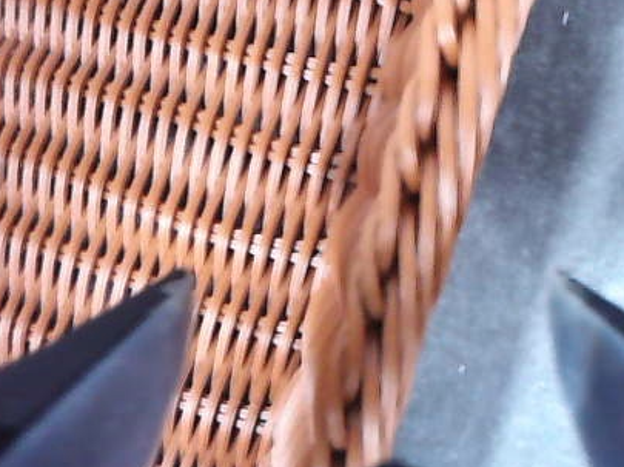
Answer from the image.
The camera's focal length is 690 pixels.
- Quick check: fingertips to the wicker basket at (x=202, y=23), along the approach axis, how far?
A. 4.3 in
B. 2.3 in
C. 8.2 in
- B
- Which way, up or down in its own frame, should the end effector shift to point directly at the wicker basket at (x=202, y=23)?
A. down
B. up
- B
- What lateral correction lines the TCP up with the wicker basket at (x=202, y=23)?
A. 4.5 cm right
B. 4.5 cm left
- B
